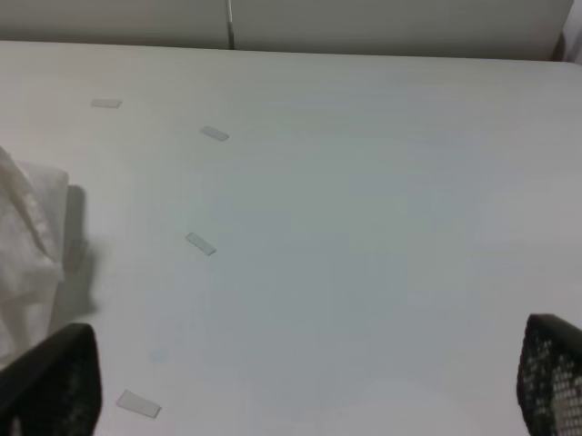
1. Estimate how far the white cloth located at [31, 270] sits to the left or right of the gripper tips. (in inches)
Just about 6.1 in to the left.
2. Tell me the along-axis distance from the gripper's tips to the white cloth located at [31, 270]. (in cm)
18.9 cm along the approach axis.
